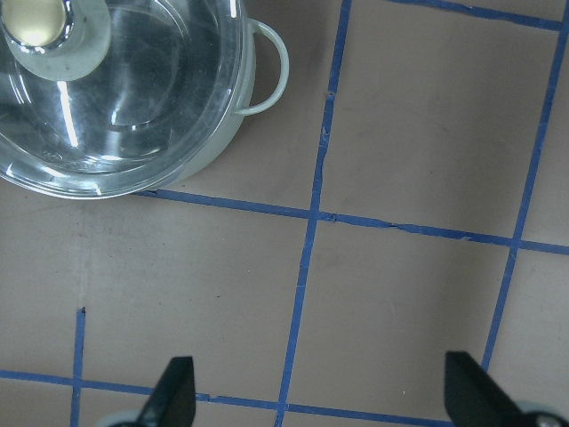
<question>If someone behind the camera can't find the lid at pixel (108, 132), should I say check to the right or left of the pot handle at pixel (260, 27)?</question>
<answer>Left</answer>
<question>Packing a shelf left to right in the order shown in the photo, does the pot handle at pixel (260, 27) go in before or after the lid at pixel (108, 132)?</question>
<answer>After</answer>
